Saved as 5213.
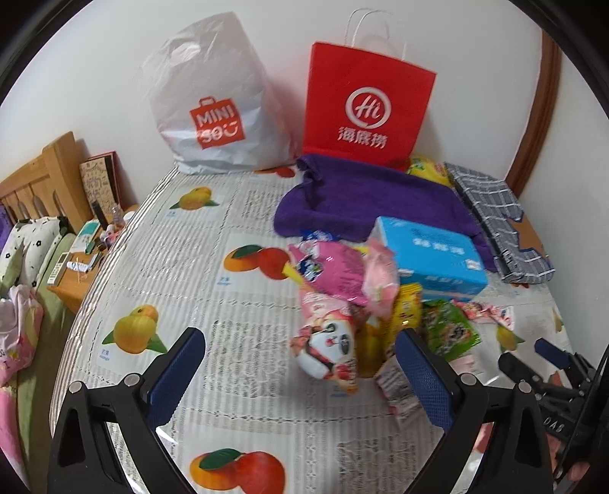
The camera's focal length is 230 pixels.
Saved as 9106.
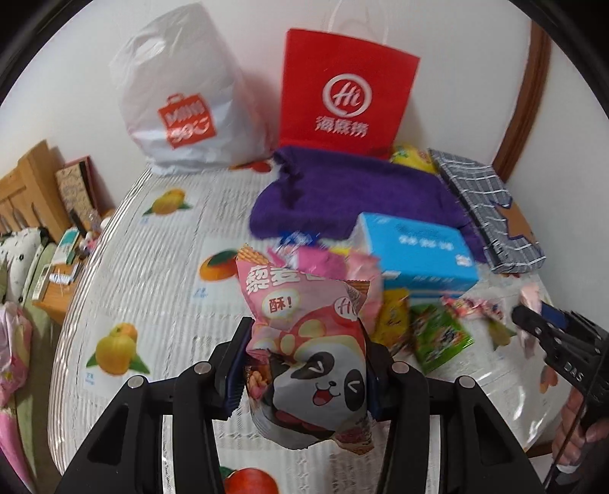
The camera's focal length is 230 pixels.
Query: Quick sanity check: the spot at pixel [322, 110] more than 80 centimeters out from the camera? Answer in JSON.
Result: {"result": false}
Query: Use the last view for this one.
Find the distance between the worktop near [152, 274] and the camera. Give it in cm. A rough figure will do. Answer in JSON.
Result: {"result_cm": 24}
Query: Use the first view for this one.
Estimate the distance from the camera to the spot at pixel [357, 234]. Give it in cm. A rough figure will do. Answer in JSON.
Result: {"result_cm": 31}
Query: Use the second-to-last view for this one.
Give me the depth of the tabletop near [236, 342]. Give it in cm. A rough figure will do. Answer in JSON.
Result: {"result_cm": 21}
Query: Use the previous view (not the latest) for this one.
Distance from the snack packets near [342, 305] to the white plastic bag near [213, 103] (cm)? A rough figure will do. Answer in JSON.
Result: {"result_cm": 37}
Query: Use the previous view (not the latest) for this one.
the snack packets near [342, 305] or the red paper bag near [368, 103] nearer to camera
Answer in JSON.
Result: {"result": "snack packets"}
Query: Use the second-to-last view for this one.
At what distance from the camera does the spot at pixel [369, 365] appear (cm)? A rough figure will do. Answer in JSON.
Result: {"result_cm": 21}
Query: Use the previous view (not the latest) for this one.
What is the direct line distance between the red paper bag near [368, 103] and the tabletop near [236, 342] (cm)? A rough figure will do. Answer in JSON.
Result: {"result_cm": 44}
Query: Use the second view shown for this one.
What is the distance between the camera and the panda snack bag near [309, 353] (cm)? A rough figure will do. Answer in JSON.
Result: {"result_cm": 7}
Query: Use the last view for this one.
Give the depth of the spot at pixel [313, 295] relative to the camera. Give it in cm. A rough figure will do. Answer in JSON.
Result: {"result_cm": 9}
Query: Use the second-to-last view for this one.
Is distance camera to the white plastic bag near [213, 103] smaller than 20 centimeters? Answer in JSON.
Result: {"result": false}
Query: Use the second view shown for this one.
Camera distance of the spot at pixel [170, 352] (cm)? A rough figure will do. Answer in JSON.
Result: {"result_cm": 19}
